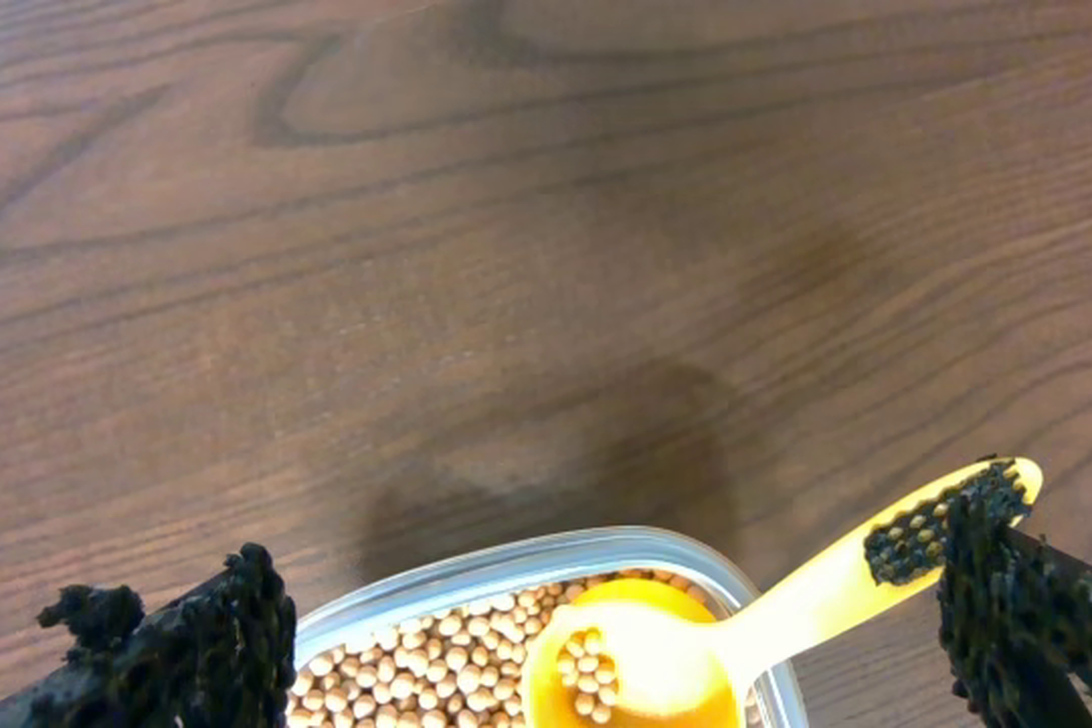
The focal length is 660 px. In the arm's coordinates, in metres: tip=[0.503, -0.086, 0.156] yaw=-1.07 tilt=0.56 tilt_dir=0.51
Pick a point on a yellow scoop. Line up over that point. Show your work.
Yellow scoop: pixel (690, 658)
Where the gripper would land: (595, 527)
Offset right in the picture ≈ 0.026 m
Offset up in the picture ≈ -0.035 m
Picture right, in the arm's axes = (cos(yaw), sin(yaw)) = (cos(-1.07), sin(-1.07)) = (0.480, -0.877)
Picture up, in the arm's axes = (-sin(yaw), cos(yaw)) = (0.877, 0.480)
Move = offset right × picture right + offset up × picture up = 0.026 × (0.480, -0.877) + (-0.035) × (0.877, 0.480) = (-0.018, -0.040) m
New position = tip + move = (0.503, -0.086) + (-0.018, -0.040) = (0.485, -0.126) m
Length of the move = √((-0.018)² + (-0.040)²) = 0.044 m
Lined up before moving (within 0.02 m)? 0.044 ≥ 0.02, so no
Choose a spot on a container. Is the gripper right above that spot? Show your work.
Container: pixel (561, 557)
Where the gripper would land: (595, 527)
Offset right in the picture ≈ -0.009 m
Offset up in the picture ≈ -0.009 m
Picture right, in the arm's axes = (cos(yaw), sin(yaw)) = (cos(-1.07), sin(-1.07)) = (0.480, -0.877)
Picture up, in the arm's axes = (-sin(yaw), cos(yaw)) = (0.877, 0.480)
Move = offset right × picture right + offset up × picture up = -0.009 × (0.480, -0.877) + (-0.009) × (0.877, 0.480) = (-0.012, 0.004) m
New position = tip + move = (0.503, -0.086) + (-0.012, 0.004) = (0.491, -0.082) m
Length of the move = √((-0.012)² + 0.004²) = 0.013 m
Lined up (within 0.02 m)? 0.013 < 0.02, so yes
